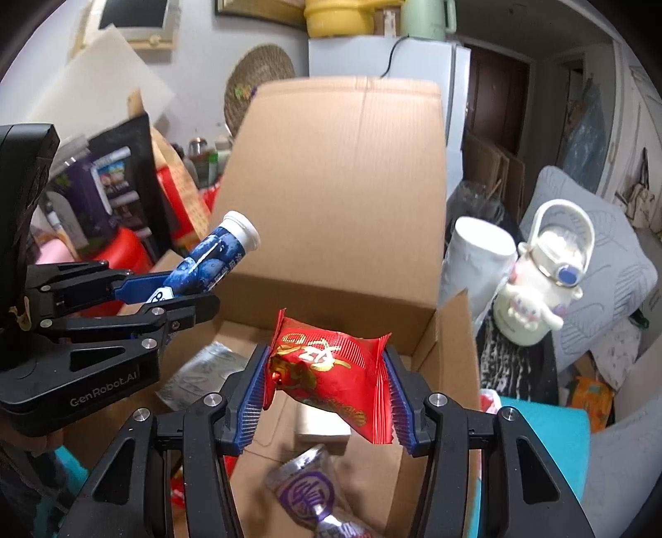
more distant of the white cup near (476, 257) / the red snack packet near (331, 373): The white cup
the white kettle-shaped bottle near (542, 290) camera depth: 209 mm
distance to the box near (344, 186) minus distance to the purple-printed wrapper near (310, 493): 83 mm
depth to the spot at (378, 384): 95 mm
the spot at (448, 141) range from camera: 629 mm
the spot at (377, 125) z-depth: 217 mm
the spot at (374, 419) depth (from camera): 85 mm
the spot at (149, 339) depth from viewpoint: 86 mm
